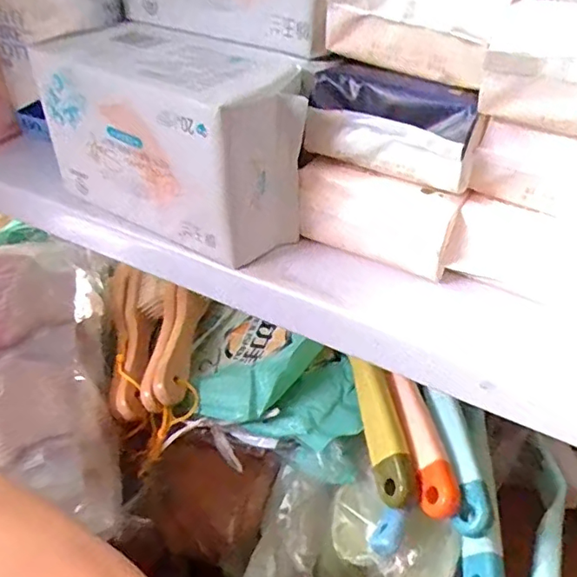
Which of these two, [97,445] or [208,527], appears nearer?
[97,445]

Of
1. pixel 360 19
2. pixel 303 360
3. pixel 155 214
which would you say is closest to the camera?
pixel 360 19

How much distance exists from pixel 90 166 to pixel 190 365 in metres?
0.20

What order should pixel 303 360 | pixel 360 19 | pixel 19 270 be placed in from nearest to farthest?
pixel 360 19
pixel 303 360
pixel 19 270

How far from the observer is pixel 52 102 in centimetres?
33.3

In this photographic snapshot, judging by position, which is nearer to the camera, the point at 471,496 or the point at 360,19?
the point at 360,19

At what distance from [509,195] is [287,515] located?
0.26m

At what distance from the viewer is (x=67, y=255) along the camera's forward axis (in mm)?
539

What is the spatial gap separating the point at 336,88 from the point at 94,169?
159 mm

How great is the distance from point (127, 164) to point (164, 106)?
51 millimetres

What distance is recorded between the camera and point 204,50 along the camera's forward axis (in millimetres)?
317

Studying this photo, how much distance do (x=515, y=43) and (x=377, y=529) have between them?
29.6 cm

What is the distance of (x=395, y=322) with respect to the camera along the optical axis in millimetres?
305

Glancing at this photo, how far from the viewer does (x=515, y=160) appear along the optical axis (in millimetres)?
275

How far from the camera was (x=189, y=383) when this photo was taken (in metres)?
0.47

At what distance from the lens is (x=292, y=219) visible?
1.083ft

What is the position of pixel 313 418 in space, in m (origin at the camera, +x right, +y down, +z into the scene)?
(0.018, 0.096, 0.416)

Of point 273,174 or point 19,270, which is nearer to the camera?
point 273,174

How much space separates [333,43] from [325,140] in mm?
52

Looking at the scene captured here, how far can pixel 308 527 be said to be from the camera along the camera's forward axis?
387 mm

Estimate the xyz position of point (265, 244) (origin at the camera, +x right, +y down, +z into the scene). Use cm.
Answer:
(-1.3, -2.6, 32.8)

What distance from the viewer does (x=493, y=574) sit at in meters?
0.35

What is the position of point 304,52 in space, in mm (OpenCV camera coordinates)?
(9, -132, 315)
